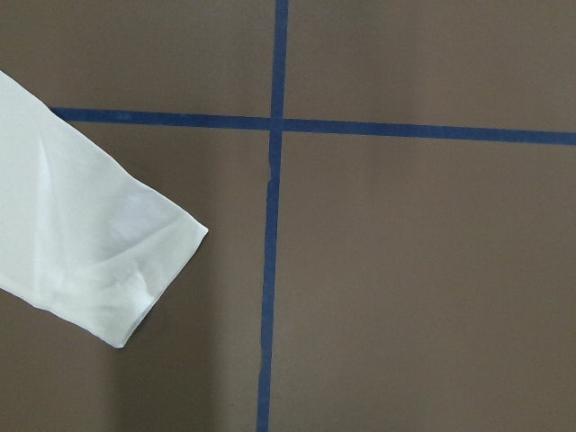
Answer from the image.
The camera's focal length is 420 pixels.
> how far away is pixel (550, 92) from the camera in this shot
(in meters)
0.339m.
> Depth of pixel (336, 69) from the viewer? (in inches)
13.1in.
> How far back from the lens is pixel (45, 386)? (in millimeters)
346mm.
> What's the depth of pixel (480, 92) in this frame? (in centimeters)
33.7cm.
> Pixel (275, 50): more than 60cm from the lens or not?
No.
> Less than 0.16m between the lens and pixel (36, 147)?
No.
